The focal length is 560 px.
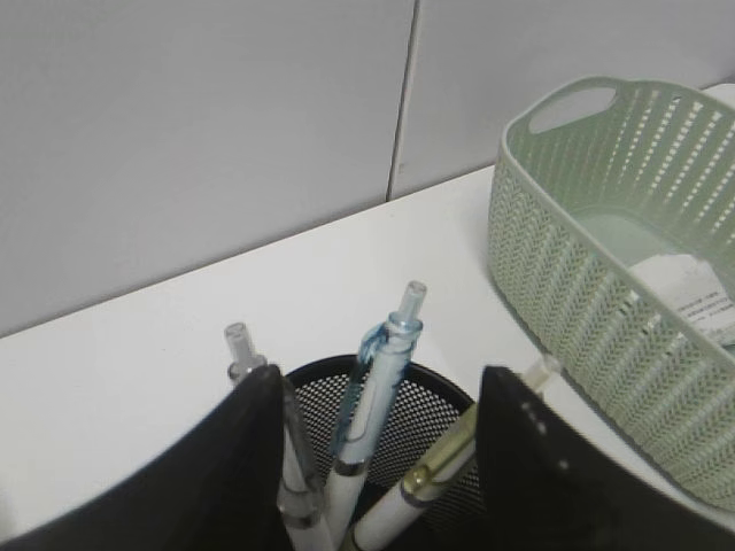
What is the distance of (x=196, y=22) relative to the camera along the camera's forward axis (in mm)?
221

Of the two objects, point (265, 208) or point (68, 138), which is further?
point (265, 208)

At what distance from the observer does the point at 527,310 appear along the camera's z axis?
29.1 centimetres

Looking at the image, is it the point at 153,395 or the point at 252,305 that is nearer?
the point at 153,395

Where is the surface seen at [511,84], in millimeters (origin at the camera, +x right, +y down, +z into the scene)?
(92, -109, 361)

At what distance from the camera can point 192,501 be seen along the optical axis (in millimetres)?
71

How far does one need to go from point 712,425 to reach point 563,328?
7.2cm

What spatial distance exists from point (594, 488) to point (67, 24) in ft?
0.695

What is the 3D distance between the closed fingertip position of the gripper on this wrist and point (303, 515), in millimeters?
59

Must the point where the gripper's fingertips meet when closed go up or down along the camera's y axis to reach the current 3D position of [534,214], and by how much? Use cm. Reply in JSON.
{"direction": "up", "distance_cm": 5.1}

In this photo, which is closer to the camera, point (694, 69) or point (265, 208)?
point (265, 208)

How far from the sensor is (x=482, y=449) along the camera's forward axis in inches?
4.49

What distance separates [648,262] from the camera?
305 millimetres

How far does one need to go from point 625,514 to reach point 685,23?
0.459 metres

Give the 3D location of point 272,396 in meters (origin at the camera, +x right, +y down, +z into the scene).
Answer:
(-0.018, 0.026, 0.105)

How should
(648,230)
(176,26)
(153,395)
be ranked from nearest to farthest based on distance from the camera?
1. (176,26)
2. (153,395)
3. (648,230)

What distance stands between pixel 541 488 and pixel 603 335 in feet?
0.583

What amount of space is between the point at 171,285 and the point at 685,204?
0.998 feet

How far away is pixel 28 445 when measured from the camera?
0.238 m

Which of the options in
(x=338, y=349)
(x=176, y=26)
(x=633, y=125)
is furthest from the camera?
(x=633, y=125)

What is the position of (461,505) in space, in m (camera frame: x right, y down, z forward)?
(0.029, 0.078, 0.179)

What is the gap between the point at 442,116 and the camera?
0.345m

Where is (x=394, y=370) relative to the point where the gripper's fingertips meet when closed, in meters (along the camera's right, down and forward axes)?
(0.005, 0.000, 0.036)

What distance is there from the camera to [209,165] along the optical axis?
271mm

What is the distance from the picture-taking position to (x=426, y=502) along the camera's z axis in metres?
0.162

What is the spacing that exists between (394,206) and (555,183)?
0.324ft

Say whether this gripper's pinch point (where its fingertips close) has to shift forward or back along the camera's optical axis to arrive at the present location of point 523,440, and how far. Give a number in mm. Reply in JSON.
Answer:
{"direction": "back", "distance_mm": 31}
